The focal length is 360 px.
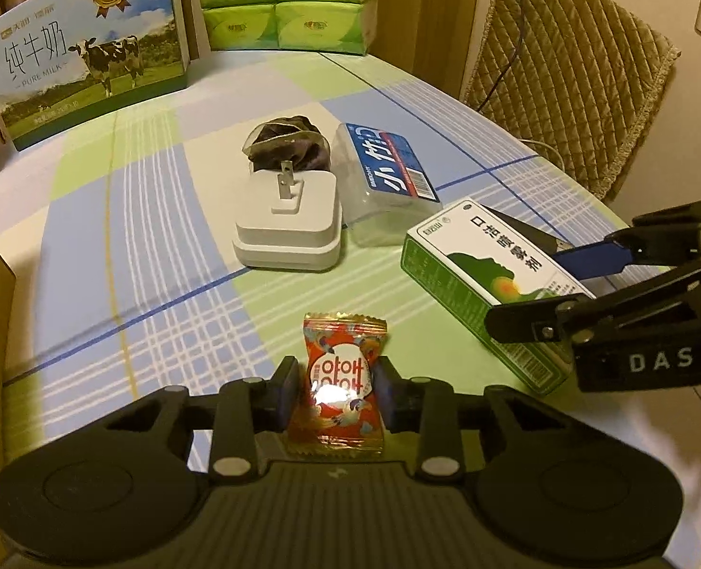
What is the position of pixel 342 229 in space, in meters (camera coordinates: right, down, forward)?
(-0.005, -0.035, 0.227)

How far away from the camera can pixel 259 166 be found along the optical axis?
0.215 metres

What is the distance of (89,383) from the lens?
0.504ft

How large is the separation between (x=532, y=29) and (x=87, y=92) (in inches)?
31.53

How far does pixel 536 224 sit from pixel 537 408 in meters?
0.203

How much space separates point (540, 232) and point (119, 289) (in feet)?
0.928

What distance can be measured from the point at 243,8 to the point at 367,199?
0.445 m

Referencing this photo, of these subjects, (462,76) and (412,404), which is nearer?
(412,404)

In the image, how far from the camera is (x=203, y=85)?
1.222 feet

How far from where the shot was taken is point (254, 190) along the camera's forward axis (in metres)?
0.202

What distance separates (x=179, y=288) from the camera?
0.195m

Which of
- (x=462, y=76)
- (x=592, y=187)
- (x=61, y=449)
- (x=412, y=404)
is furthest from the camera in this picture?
(x=462, y=76)

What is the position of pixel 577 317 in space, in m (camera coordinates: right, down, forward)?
(0.078, 0.011, 0.104)

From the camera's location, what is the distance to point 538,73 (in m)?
0.576

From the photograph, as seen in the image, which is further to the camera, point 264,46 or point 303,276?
point 264,46

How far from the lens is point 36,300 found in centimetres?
17.9

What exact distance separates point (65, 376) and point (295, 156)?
0.645ft

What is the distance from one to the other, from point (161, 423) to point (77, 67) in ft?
1.501

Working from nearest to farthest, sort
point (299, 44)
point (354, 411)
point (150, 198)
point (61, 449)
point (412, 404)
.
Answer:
point (61, 449)
point (412, 404)
point (354, 411)
point (150, 198)
point (299, 44)

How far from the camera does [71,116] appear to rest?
1.033 ft

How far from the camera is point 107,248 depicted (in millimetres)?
211

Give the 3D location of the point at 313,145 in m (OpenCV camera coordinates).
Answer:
(-0.023, -0.089, 0.214)

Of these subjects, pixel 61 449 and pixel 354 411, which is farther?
pixel 354 411
